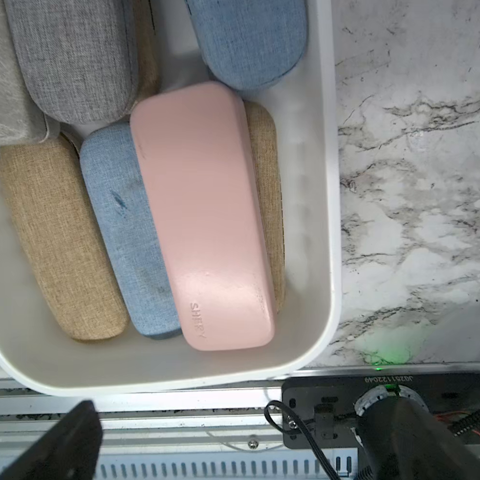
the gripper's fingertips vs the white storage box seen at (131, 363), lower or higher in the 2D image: lower
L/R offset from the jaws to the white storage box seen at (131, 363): left 9 cm
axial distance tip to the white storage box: 12 cm
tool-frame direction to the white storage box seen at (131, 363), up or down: down
